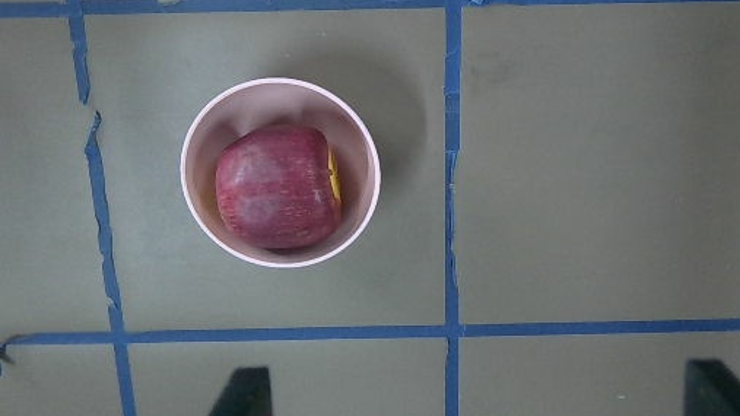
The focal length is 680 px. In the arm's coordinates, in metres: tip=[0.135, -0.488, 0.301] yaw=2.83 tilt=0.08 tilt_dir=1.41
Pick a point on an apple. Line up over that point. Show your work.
Apple: at (279, 202)
Where the gripper would land: (438, 139)
Offset right in the picture ~ -0.094 m
Offset up in the picture ~ -0.021 m
Picture right, in the arm's axes = (cos(yaw), sin(yaw)) = (cos(2.83), sin(2.83)) = (-0.952, 0.307)
Picture up, in the arm's axes = (-sin(yaw), cos(yaw)) = (-0.307, -0.952)
Move = offset right * picture right + offset up * picture up = -0.094 * (-0.952, 0.307) + (-0.021) * (-0.307, -0.952) = (0.096, -0.009) m
Goal = tip + move = (0.135, -0.488) + (0.096, -0.009) = (0.231, -0.497) m
Distance to move = sqrt(0.096**2 + (-0.009)**2) = 0.096 m
Lined up before moving (within 0.02 m)? 0.096 >= 0.02, so no
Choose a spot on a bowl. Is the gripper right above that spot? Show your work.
Bowl: at (253, 104)
Where the gripper would land: (438, 139)
Offset right in the picture ~ -0.120 m
Offset up in the picture ~ 0.029 m
Picture right, in the arm's axes = (cos(yaw), sin(yaw)) = (cos(2.83), sin(2.83)) = (-0.952, 0.307)
Picture up, in the arm's axes = (-sin(yaw), cos(yaw)) = (-0.307, -0.952)
Move = offset right * picture right + offset up * picture up = -0.120 * (-0.952, 0.307) + 0.029 * (-0.307, -0.952) = (0.105, -0.064) m
Goal = tip + move = (0.135, -0.488) + (0.105, -0.064) = (0.240, -0.552) m
Distance to move = sqrt(0.105**2 + (-0.064)**2) = 0.123 m
Lined up (within 0.02 m)? 0.123 >= 0.02, so no
